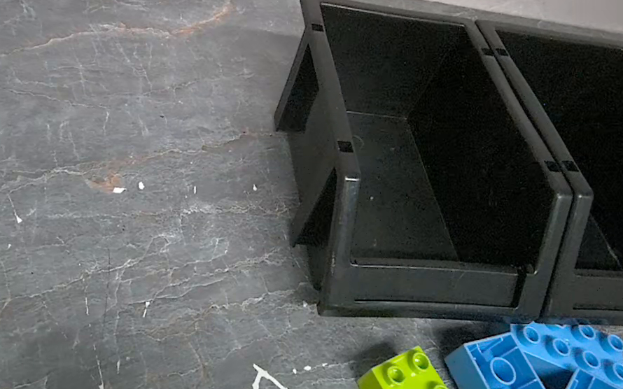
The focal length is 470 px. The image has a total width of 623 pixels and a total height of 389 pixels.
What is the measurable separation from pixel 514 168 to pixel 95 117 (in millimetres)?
256

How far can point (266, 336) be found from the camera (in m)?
0.248

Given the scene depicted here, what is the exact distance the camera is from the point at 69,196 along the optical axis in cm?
25.6

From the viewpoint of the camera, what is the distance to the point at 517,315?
0.918ft

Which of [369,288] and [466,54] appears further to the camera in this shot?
[466,54]

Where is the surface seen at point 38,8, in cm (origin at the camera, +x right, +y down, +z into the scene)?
(-21.7, -13.9, 34.4)

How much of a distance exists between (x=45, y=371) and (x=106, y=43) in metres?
0.241

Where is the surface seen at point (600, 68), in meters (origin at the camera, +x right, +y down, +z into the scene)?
(0.196, -0.081, 0.389)

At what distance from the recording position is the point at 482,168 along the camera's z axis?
312 mm

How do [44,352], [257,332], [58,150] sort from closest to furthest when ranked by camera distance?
[44,352] → [257,332] → [58,150]

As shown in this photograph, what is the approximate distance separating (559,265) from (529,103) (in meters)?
0.087

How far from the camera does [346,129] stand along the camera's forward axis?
0.795 feet

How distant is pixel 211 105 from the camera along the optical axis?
339mm

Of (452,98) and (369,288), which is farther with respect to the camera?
(452,98)

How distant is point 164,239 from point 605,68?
0.329m

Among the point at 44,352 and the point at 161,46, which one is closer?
the point at 44,352

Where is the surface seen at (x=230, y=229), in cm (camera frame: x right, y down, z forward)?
(-5.1, 2.0, 28.0)

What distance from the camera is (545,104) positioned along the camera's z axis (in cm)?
40.6

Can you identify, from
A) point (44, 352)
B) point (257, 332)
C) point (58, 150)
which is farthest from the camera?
point (58, 150)

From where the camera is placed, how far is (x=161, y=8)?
39.1cm

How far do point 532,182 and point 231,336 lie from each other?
176 mm

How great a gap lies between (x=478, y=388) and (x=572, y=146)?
22.6cm

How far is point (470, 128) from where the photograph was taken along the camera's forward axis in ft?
1.064
